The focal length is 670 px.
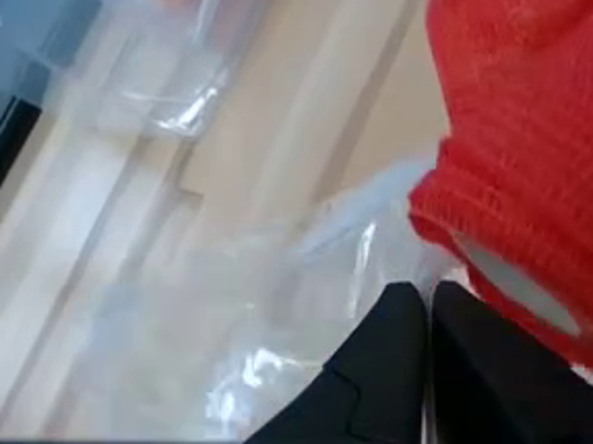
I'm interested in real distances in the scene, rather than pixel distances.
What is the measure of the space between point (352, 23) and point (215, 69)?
100 millimetres

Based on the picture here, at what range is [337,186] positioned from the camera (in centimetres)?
32.0

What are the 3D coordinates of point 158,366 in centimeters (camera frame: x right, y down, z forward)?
(-6.9, 7.2, 34.3)

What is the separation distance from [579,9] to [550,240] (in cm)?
4.5

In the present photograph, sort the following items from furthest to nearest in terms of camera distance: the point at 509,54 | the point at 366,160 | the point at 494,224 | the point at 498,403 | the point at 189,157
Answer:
the point at 189,157 → the point at 366,160 → the point at 509,54 → the point at 494,224 → the point at 498,403

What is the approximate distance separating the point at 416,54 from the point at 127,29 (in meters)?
0.263

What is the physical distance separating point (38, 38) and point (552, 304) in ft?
1.013

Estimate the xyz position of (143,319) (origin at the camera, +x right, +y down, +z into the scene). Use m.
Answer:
(-0.081, 0.052, 0.365)

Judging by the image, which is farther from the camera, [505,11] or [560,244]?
[505,11]

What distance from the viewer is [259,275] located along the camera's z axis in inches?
12.83

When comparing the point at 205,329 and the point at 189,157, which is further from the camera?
the point at 189,157

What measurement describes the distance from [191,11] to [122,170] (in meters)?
0.114

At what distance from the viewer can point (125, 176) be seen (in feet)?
1.413

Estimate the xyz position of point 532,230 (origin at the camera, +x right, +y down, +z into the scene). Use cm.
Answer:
(3.1, 0.1, 8.5)

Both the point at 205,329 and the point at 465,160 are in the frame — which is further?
the point at 205,329

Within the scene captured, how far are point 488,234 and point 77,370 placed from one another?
33.4 centimetres

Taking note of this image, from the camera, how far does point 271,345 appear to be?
0.988 ft

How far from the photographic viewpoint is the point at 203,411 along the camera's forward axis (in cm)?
31.2

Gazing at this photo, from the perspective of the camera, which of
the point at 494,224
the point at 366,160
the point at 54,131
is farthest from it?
the point at 54,131

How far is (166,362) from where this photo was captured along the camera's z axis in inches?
13.38

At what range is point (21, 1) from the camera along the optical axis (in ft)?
1.006

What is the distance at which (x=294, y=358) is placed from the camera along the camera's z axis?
0.292 meters

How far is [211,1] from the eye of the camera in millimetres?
405
